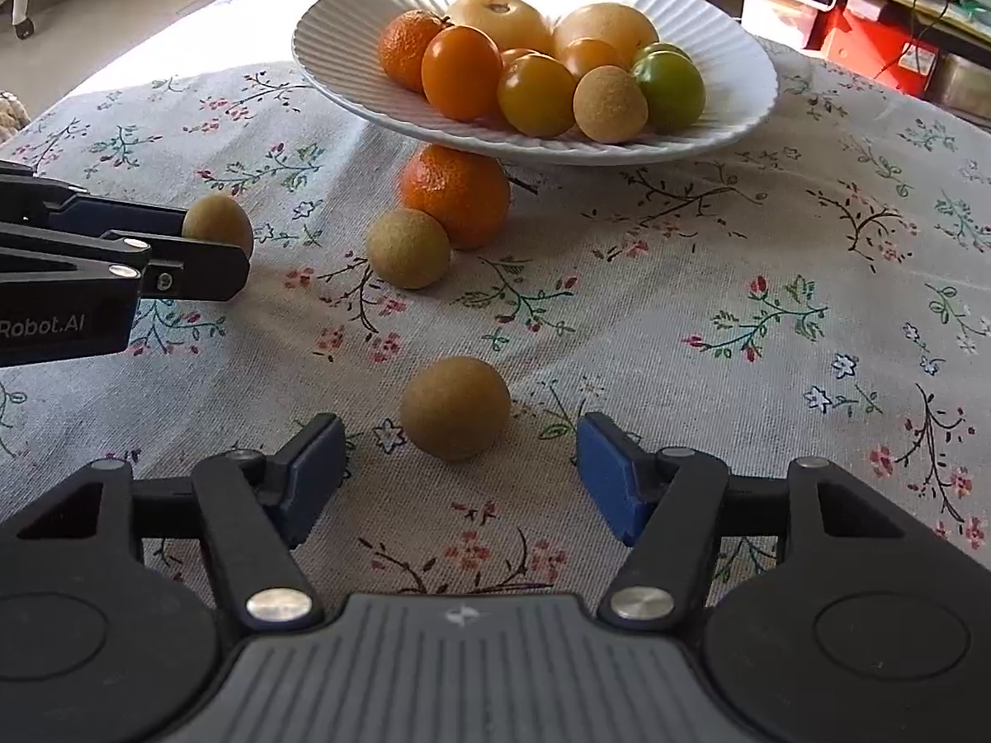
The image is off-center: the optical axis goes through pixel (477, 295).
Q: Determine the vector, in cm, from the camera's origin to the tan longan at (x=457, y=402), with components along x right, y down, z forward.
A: (0.0, 2.9, 14.7)
